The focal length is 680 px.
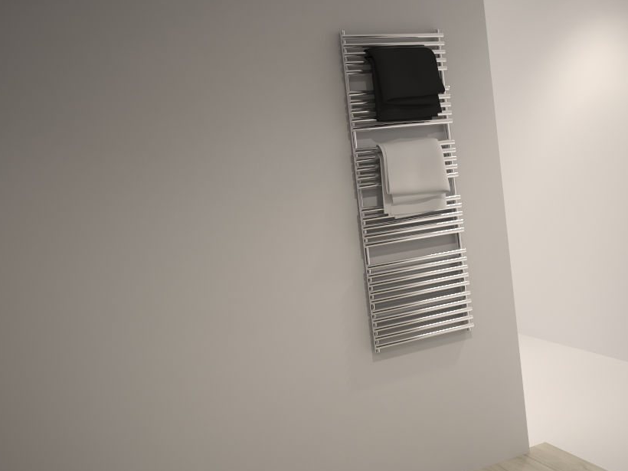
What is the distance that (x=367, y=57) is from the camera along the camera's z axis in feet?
8.75

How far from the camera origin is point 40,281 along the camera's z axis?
7.51 feet

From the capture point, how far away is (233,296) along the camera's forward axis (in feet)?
8.32

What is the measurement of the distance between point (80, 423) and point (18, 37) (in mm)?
1297

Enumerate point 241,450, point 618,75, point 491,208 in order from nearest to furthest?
1. point 241,450
2. point 491,208
3. point 618,75

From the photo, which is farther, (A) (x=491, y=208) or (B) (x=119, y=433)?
(A) (x=491, y=208)

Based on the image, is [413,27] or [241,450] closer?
[241,450]

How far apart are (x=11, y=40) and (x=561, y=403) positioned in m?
3.10

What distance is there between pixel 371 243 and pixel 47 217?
1.19 m

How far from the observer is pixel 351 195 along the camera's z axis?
8.87ft

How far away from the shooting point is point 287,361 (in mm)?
2629

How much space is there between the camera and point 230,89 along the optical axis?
2500mm

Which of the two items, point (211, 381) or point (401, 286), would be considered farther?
point (401, 286)

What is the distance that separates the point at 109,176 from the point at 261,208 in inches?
22.0

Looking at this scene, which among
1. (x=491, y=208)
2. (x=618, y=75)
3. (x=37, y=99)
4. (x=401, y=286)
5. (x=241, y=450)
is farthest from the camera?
(x=618, y=75)

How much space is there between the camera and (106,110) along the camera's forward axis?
92.1 inches

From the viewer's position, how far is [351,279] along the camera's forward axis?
8.92 ft

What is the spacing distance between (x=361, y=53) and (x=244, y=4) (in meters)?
0.49

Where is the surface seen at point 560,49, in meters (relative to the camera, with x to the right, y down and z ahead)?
(1.59, -1.20, 4.27)

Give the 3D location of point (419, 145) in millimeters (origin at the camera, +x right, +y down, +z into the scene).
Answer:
(428, -364, 2730)

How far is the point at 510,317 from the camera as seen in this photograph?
9.92ft

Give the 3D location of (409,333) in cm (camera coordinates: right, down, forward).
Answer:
(40, 41, 283)

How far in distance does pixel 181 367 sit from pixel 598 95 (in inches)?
118
